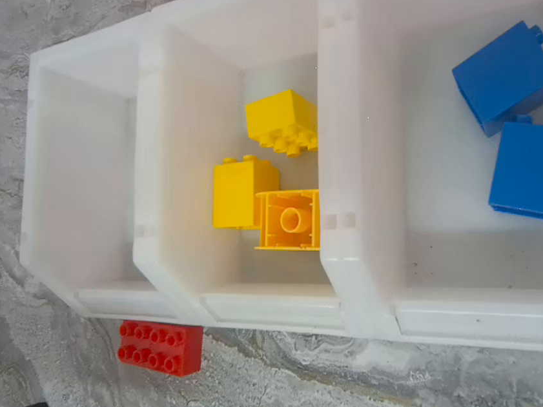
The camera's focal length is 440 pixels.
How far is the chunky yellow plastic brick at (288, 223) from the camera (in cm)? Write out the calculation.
Actual size: about 3.2 cm
Endpoints: (288, 190), (288, 249)
Size in the image = 249 - 190 = 59 px
Depth = focal length * actual size / size in the image = 440 * 3.2 / 59 = 23.9 cm
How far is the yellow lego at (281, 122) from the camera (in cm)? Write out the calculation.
Actual size: about 3.7 cm
Endpoints: (279, 92), (285, 154)
Size in the image = sqrt((285 - 279)^2 + (154 - 92)^2) = 62 px
Depth = focal length * actual size / size in the image = 440 * 3.7 / 62 = 26.3 cm
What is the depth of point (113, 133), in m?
0.359
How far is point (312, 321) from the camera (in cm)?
24.4
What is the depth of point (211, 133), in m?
0.287
